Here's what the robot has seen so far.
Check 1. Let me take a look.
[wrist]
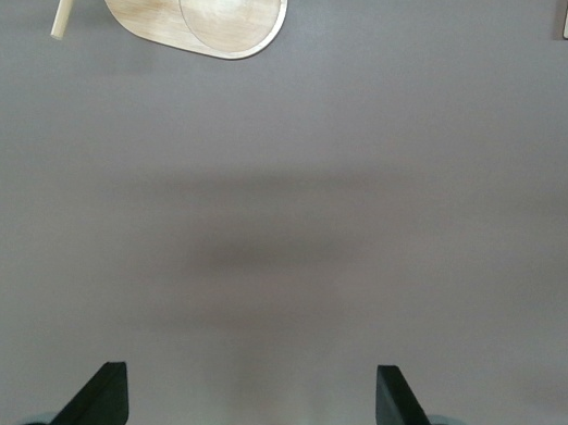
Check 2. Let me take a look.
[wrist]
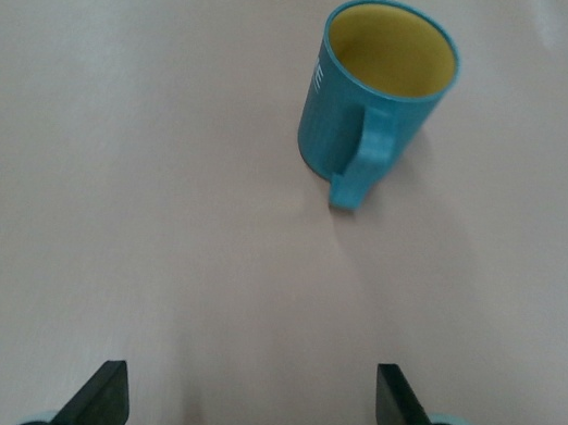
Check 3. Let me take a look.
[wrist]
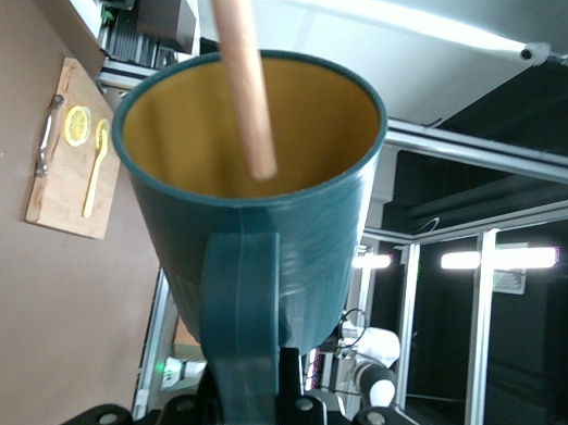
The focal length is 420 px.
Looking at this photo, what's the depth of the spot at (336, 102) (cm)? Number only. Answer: 14.4
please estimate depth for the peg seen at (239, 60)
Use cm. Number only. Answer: 12.3
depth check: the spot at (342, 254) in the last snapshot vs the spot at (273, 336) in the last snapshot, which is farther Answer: spot at (342, 254) in the last snapshot
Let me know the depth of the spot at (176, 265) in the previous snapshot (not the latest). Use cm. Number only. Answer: 25.0
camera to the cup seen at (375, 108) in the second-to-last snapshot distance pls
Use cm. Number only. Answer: 22.1
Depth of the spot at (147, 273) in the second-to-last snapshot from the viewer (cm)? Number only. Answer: 24.5
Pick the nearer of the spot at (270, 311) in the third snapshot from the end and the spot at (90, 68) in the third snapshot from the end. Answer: spot at (90, 68) in the third snapshot from the end
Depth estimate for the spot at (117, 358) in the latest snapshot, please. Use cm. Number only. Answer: 134.0
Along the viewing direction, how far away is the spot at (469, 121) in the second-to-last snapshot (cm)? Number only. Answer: 35.1
